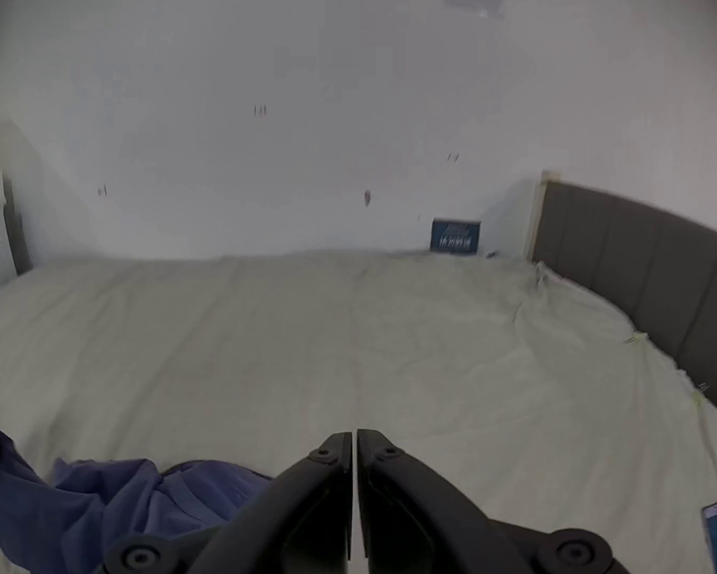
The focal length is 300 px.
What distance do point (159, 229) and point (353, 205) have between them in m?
0.688

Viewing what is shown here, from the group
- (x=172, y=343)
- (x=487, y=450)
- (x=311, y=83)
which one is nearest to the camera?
(x=487, y=450)

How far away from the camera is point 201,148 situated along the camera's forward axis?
826 mm

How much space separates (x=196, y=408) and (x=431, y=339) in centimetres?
37.6

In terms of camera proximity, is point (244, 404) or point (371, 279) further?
point (371, 279)

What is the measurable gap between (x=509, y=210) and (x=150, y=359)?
1117 millimetres

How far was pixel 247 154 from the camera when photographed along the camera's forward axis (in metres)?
0.851

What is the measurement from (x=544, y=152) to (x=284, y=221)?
0.952 metres

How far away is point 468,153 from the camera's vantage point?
896 millimetres

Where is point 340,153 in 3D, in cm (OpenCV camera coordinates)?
(-5.5, -41.1, 87.6)

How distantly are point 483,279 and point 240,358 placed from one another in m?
0.608

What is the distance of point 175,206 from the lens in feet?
2.913

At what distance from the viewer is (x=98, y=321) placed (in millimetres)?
493

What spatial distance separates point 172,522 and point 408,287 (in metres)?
0.621

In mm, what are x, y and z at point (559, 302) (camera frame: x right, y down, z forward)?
(476, 31, 616)

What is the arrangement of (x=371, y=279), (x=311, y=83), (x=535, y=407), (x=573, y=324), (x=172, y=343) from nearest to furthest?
(x=535, y=407)
(x=172, y=343)
(x=573, y=324)
(x=371, y=279)
(x=311, y=83)

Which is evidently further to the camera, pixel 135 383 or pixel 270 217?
pixel 270 217

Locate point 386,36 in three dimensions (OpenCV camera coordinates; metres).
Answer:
(0.084, -0.780, 0.730)

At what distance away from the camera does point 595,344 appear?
0.458 m

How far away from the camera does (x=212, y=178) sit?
34.15 inches

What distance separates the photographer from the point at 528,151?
0.892 meters

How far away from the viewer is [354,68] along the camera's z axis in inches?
30.36
